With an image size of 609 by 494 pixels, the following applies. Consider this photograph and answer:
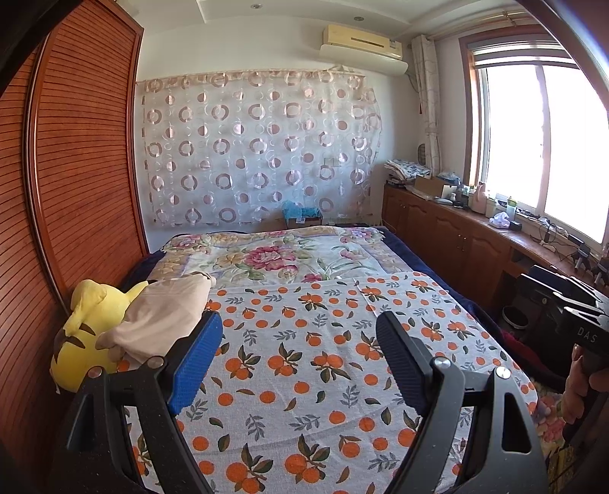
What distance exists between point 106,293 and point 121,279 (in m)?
0.444

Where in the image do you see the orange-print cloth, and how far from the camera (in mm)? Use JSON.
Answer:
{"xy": [324, 380], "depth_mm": 271}

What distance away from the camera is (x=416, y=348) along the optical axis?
81mm

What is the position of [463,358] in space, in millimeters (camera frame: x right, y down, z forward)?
(262, 161, 281)

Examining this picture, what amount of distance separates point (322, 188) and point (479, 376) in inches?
83.19

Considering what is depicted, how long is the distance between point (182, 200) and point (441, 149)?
7.864ft

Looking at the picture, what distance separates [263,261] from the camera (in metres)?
1.131

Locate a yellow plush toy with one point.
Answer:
(83,342)

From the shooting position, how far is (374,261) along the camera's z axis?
1138mm

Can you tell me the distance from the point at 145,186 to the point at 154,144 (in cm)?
38.5

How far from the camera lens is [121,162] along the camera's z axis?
819 millimetres

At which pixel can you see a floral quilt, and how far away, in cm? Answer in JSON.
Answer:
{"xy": [281, 258], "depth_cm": 115.5}

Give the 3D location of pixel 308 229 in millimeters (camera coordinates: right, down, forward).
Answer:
(62, -175, 1506)

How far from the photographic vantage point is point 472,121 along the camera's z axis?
4.227 feet

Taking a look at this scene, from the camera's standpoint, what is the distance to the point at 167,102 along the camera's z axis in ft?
4.772

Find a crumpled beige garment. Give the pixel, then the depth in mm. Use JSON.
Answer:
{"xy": [164, 315], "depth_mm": 345}

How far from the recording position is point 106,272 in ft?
2.377

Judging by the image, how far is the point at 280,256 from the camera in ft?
3.854

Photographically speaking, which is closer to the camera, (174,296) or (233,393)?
(233,393)

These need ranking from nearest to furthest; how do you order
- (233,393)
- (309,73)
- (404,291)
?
(233,393) → (404,291) → (309,73)

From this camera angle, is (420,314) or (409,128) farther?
(409,128)
